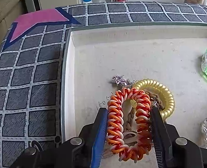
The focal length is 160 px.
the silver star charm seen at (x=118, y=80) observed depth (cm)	19.3
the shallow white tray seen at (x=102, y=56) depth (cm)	22.2
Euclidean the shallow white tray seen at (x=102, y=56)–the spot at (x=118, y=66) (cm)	2.9
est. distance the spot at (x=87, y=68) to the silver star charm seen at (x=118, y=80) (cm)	4.8
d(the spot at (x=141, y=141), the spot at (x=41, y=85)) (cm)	15.6
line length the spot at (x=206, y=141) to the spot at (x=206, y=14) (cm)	33.0
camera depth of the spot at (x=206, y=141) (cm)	14.0
